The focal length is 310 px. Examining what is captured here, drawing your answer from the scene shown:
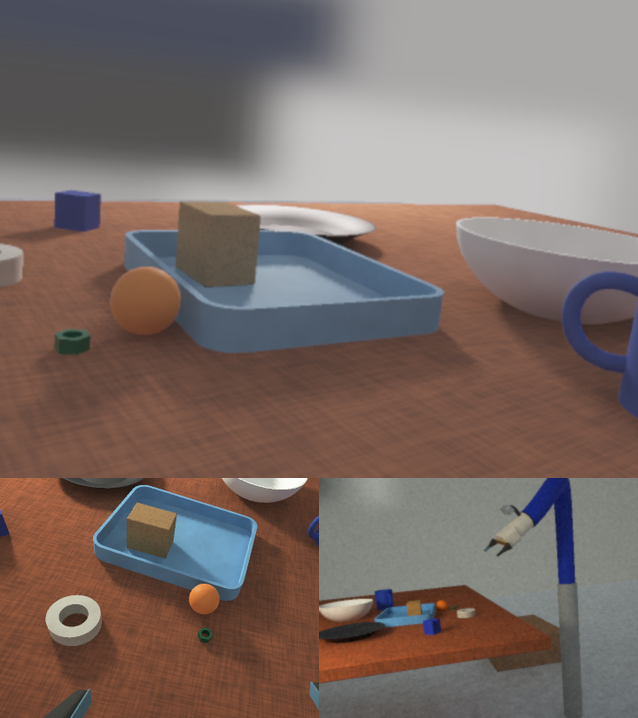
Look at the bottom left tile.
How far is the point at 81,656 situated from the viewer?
36.3cm

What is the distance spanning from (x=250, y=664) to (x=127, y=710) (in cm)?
15.0

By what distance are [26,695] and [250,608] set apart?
285 mm

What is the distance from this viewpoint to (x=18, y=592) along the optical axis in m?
0.413

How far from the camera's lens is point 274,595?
0.438 metres

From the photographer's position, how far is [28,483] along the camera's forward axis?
55.8cm

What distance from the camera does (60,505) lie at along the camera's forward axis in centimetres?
52.9

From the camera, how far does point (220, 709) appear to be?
1.088ft

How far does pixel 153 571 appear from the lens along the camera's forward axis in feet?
1.422

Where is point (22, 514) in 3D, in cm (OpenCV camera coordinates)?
(-20.9, -13.0, 50.6)

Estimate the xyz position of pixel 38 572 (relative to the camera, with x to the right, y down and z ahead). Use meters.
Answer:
(-0.159, -0.034, 0.435)

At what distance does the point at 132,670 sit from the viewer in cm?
35.5

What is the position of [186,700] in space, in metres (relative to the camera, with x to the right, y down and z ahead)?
(0.030, 0.111, 0.336)

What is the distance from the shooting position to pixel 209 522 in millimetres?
528
